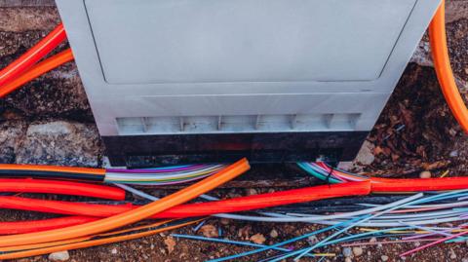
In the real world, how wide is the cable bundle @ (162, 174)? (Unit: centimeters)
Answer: 5 centimetres
